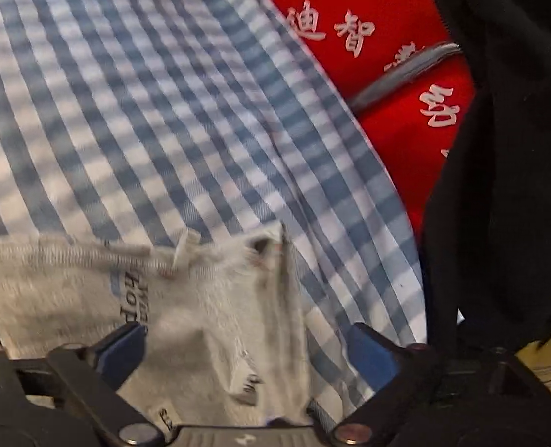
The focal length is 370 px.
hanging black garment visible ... 1.
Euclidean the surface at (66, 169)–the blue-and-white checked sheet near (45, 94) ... 0.058 m.
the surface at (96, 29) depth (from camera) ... 0.235 m.
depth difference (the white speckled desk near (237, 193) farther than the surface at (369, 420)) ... No white speckled desk visible.
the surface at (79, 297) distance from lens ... 0.156 m.
